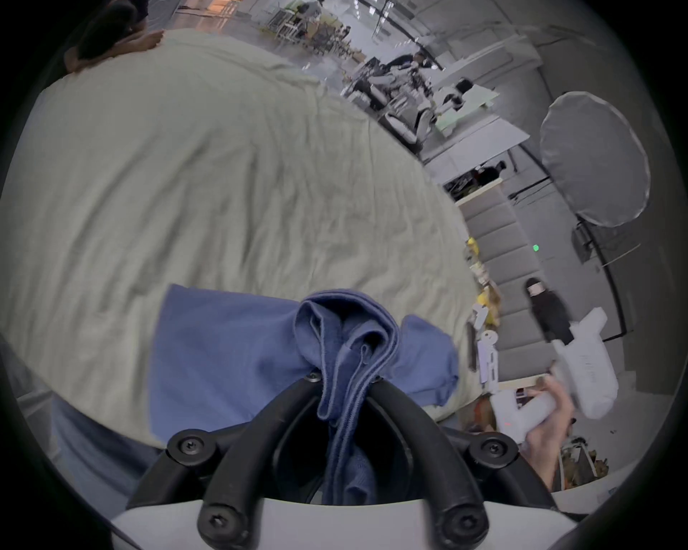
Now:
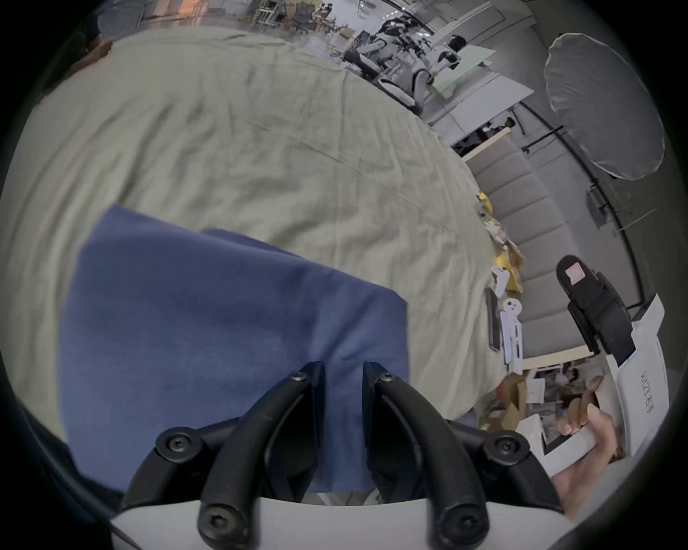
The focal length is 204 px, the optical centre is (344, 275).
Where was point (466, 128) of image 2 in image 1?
[461, 167]
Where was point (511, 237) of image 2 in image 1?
[493, 278]
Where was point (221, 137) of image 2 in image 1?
[302, 202]
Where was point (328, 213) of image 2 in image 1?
[371, 272]
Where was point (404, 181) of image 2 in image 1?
[413, 239]
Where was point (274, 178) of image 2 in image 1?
[341, 244]
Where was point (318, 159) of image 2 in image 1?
[363, 226]
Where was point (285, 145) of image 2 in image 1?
[342, 213]
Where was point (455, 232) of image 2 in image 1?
[446, 278]
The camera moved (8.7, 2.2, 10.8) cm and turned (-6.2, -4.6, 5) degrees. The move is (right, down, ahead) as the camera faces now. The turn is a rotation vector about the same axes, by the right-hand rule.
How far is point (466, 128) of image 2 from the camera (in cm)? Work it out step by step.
In image 1: (461, 167)
Lens distortion: too large to triangulate
Depth by eye ≈ 191.5 cm
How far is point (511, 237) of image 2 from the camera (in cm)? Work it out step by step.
In image 1: (493, 278)
Lens distortion: too large to triangulate
Depth by eye ≈ 70.7 cm
